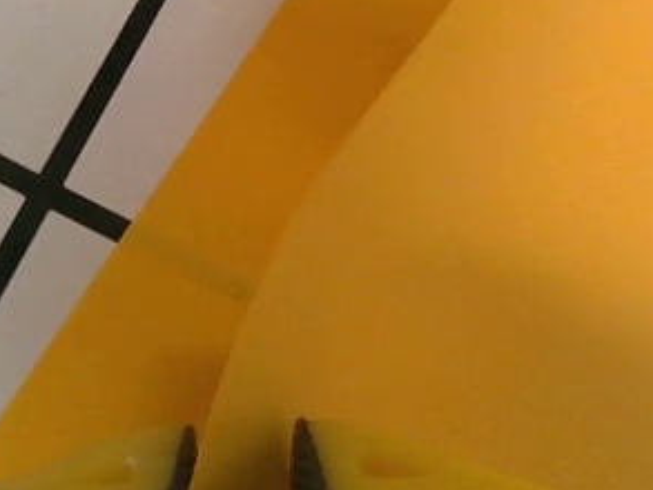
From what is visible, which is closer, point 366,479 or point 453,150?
point 366,479

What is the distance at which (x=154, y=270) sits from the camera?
5.13 inches

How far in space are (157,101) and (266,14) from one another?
0.024m

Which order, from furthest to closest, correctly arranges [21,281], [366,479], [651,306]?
[651,306] > [21,281] > [366,479]

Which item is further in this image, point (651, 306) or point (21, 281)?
point (651, 306)

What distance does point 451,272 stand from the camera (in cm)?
13.6

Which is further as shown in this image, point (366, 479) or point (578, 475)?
point (578, 475)

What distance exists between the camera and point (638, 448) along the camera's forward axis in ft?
0.480

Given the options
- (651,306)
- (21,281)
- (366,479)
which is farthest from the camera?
(651,306)

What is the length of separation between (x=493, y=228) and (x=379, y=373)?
0.096ft

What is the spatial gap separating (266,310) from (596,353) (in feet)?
0.181

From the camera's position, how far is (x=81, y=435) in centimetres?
12.3

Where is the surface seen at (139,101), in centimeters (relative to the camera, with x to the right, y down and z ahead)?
(-2.9, -2.2, 13.4)

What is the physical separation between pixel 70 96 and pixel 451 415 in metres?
0.074

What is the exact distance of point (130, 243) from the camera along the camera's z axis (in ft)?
0.427

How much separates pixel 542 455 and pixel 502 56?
0.202ft

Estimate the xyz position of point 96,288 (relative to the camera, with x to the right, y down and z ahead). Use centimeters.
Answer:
(-3.4, 0.6, 12.7)

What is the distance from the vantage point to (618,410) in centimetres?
14.5

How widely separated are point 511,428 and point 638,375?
0.025m

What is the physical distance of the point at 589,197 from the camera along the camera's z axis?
14.5 centimetres

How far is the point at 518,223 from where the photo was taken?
0.141 meters

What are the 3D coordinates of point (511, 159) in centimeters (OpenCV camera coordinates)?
(2.9, -1.4, 14.1)

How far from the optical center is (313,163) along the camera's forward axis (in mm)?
140
